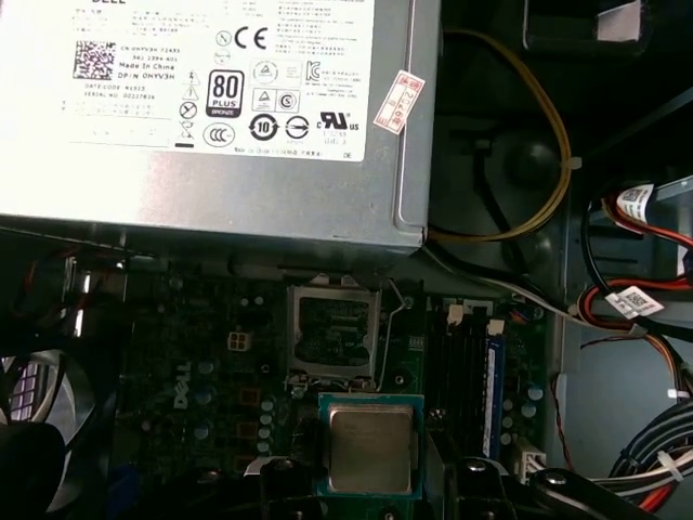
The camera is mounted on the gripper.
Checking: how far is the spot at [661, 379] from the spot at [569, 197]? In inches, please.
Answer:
5 inches
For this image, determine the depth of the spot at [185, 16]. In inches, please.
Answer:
4 inches
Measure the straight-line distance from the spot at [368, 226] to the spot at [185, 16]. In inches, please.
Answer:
3 inches
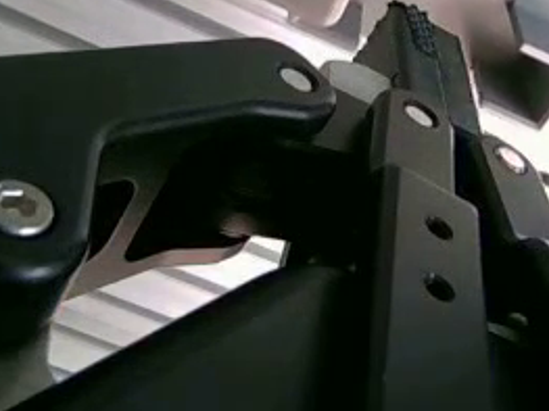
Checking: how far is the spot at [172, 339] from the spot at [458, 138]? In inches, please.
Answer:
3 inches
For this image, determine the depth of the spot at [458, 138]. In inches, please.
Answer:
5 inches
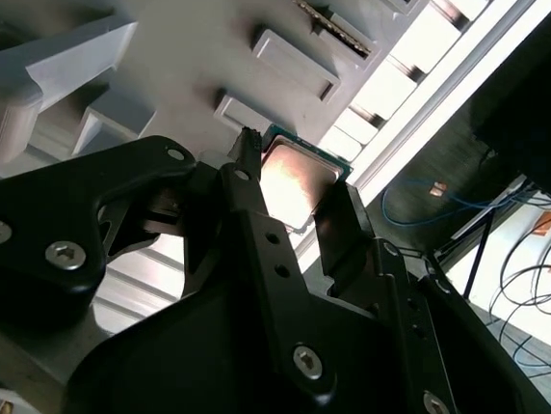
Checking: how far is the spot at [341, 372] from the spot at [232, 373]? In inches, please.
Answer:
1 inch
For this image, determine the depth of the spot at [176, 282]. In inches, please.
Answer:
14 inches
